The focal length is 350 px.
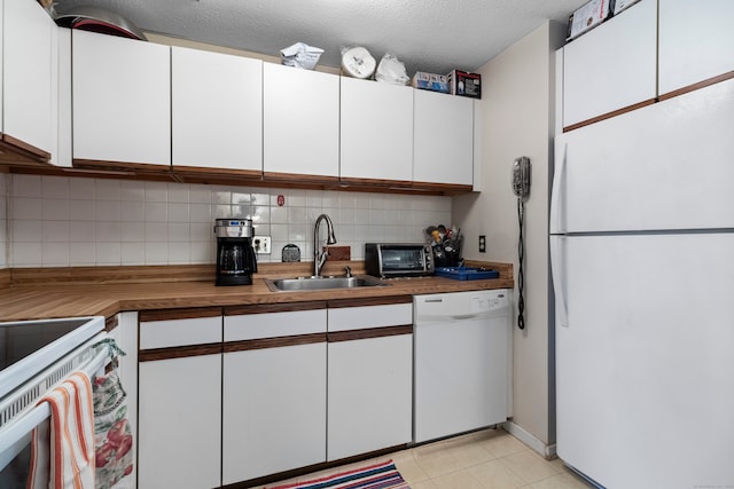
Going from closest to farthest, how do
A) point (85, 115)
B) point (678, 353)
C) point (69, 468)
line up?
point (69, 468) < point (678, 353) < point (85, 115)

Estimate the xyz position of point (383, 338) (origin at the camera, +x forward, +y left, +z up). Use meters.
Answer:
(1.80, -0.09, -0.49)

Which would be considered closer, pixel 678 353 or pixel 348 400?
pixel 678 353

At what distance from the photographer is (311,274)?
7.43ft

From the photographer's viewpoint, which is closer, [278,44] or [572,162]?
[572,162]

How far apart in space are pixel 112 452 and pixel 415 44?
232 cm

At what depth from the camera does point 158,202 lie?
6.54ft

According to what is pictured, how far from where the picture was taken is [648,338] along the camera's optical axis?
1367 millimetres

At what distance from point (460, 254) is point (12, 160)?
251 cm

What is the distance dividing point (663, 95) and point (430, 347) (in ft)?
4.95

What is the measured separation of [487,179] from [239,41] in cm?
174

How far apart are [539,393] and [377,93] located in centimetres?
194

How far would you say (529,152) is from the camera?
6.39ft

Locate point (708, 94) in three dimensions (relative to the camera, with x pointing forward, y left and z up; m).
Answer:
(1.18, -1.17, 0.51)

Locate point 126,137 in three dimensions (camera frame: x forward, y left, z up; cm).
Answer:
(163, 113, 50)

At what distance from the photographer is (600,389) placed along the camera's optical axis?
1.54 metres

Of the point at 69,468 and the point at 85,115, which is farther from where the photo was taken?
the point at 85,115

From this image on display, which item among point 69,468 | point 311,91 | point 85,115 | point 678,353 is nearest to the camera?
point 69,468

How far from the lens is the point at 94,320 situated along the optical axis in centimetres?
111

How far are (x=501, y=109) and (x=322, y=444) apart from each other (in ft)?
7.05

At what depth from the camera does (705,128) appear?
1187mm

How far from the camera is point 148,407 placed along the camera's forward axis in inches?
56.4

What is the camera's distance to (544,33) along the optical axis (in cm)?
185
